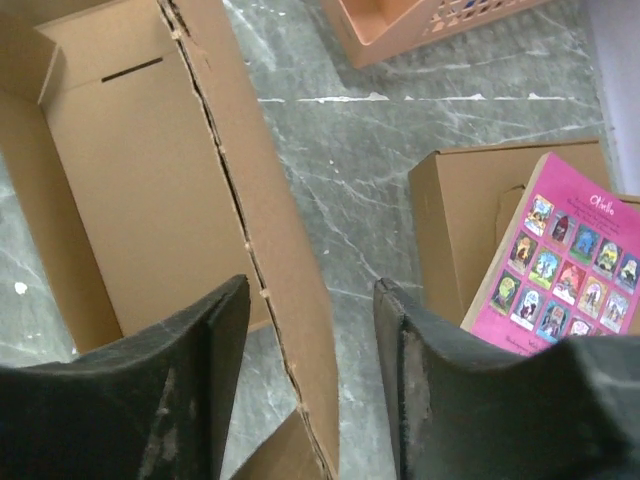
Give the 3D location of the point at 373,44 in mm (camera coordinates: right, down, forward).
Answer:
(46, -193, 392)

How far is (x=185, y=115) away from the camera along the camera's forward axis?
1.237 feet

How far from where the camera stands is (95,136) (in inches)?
14.33

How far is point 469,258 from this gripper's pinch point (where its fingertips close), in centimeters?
23.7

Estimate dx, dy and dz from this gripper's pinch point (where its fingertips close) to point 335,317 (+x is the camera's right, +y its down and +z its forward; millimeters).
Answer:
(11, 61, 233)

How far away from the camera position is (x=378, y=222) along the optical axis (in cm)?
40.5

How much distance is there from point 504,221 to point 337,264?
0.520ft

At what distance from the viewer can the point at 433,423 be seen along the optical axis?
72 mm

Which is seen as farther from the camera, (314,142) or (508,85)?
(508,85)

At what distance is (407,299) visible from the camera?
0.118 meters

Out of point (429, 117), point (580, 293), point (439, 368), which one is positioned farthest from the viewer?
point (429, 117)

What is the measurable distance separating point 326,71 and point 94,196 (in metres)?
0.263

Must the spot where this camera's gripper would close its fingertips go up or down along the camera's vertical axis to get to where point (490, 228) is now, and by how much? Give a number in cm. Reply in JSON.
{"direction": "up", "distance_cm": 2.5}

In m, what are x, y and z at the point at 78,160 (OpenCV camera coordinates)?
(-0.230, -0.071, 0.360)

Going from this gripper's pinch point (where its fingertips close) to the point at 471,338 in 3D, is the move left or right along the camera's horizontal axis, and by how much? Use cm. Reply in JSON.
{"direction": "right", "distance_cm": 3.5}

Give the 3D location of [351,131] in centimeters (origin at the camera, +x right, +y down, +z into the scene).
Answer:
(2.5, -11.2, 41.5)

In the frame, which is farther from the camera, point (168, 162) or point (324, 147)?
point (324, 147)

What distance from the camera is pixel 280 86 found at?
41.0 centimetres

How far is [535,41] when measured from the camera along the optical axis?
18.67 inches

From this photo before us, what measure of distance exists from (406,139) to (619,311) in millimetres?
251

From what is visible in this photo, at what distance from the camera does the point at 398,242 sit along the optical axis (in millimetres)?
405

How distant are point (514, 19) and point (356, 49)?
22.4 centimetres

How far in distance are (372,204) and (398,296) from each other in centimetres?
29.3

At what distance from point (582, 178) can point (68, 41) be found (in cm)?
47.6

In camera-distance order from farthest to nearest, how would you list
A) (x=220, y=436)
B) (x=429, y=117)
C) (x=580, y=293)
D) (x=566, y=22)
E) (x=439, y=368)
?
(x=566, y=22), (x=429, y=117), (x=580, y=293), (x=220, y=436), (x=439, y=368)

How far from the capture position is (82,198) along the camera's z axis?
1.173ft
